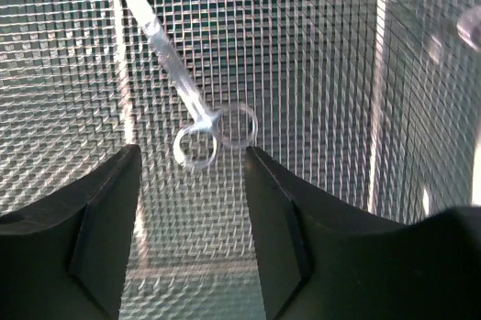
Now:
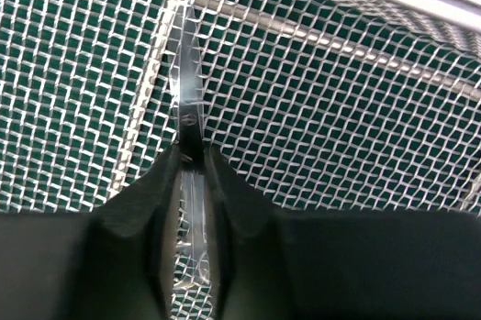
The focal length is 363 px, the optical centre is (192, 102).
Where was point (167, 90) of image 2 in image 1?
[131, 16]
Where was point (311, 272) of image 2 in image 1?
on the gripper
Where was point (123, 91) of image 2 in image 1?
[104, 27]
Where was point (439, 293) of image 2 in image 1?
on the gripper
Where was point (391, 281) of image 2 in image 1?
on the gripper
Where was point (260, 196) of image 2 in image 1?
on the gripper
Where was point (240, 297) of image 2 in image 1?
on the gripper
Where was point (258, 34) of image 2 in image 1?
out of view
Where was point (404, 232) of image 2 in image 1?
on the gripper
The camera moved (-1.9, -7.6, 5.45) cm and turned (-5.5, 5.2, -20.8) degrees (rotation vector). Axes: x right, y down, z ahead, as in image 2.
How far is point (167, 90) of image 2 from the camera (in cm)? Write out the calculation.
Match in image 1: (131, 16)
Lens distortion: small
Corrected for the turn = (131, 16) rotated by (5.5, -5.2, 20.8) degrees = (138, -46)
Disparity in y = -46 − 90 = -136 px
Pixels from centre = -46 − 102 = -148 px
Depth = (focal length × move down − pixels from centre × move ahead) ÷ disparity = (363 × (-7.6) − (-148) × 5.45) ÷ (-136) = (-2758.8 − (-806.6)) ÷ (-136) = -1952.2 ÷ (-136) = 14.4 cm
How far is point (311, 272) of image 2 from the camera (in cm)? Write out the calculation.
Match in image 1: it moves with the camera, so can't triangulate
Estimated depth ≈ 2.9 cm
